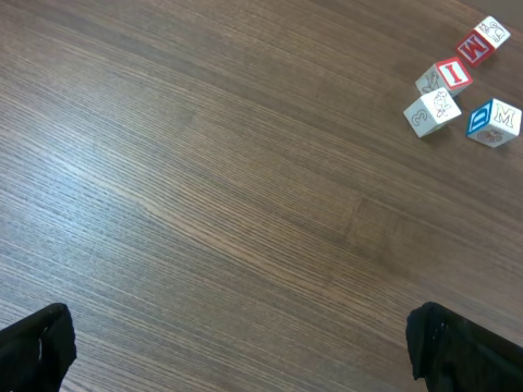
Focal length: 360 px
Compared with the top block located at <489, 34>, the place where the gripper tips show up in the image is lower.
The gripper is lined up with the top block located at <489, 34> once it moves 24.2 cm to the right and 6.5 cm up.
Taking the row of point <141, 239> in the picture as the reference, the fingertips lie below it.
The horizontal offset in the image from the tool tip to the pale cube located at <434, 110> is 16.6 cm to the right.
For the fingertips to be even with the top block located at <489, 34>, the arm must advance 31.6 cm.
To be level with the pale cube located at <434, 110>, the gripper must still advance 24.5 cm.
